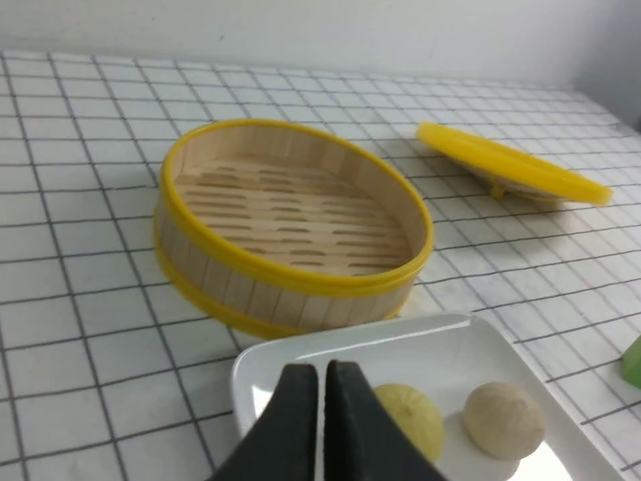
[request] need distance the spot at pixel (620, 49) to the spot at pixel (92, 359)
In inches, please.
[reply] Roughly 45.5 inches.
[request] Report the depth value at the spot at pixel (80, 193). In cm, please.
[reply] Roughly 50.5 centimeters.
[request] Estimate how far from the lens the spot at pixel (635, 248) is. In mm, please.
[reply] Roughly 743 millimeters.
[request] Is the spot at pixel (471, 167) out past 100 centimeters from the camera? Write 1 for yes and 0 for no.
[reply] 0
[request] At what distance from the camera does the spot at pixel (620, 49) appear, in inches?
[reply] Roughly 46.3 inches.
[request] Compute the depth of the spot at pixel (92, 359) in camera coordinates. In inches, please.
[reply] Roughly 15.0 inches.
